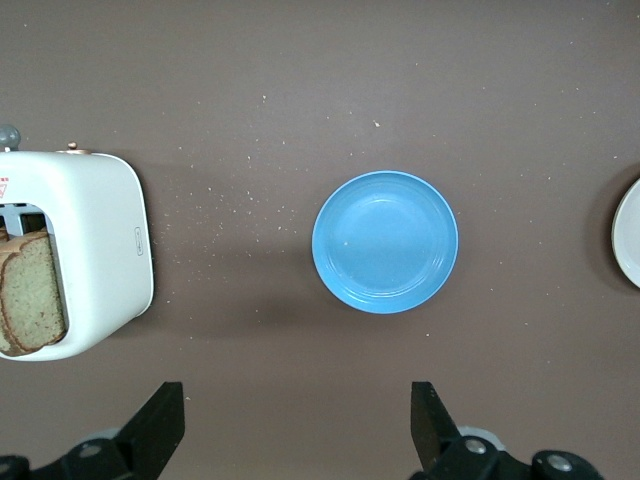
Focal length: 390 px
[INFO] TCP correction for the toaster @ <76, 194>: left by 24.3 cm and up by 9.3 cm
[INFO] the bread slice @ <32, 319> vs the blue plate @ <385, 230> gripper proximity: the bread slice
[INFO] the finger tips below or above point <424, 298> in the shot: below
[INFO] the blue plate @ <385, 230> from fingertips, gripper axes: right by 9.6 cm, up by 4.8 cm and forward by 38.3 cm
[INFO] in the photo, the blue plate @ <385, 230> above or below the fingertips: above
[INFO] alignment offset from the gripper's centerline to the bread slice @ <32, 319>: left by 26.5 cm and down by 2.6 cm
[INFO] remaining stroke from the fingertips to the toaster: 23.8 cm
